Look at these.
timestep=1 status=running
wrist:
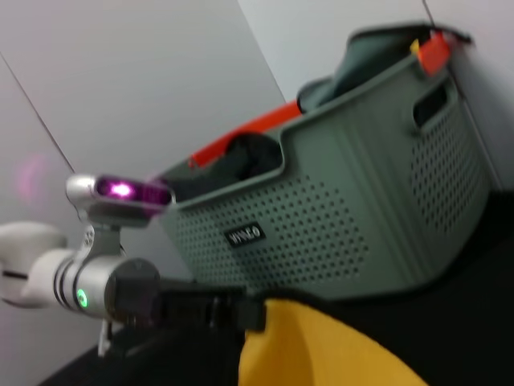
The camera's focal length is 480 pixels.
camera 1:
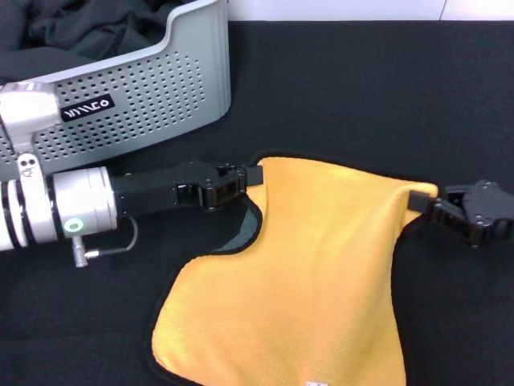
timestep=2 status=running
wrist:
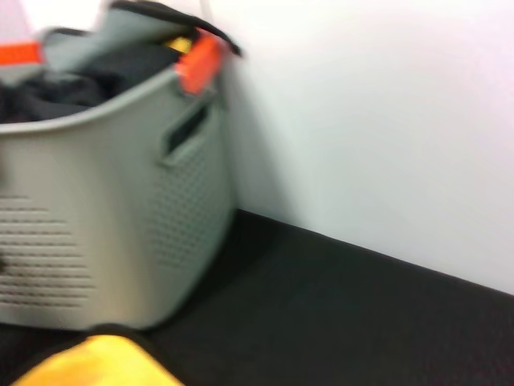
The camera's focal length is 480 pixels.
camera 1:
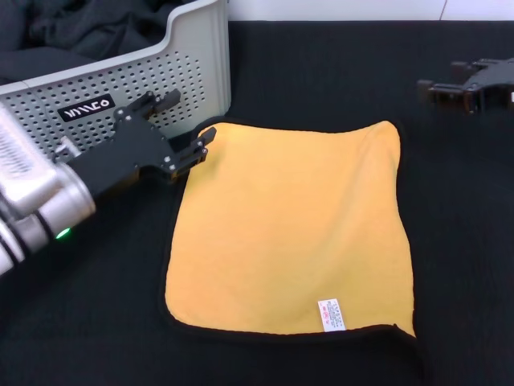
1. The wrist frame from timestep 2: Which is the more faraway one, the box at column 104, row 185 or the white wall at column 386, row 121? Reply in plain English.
It would be the white wall.
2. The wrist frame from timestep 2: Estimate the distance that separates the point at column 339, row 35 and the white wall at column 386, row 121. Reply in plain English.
8.6 centimeters
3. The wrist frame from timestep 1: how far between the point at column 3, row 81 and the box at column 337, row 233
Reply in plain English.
I get 53.4 centimeters.
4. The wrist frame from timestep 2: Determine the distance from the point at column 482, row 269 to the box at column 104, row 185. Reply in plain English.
34.1 centimeters or so.
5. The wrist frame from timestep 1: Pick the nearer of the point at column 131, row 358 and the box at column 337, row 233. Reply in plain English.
The box at column 337, row 233, I think.
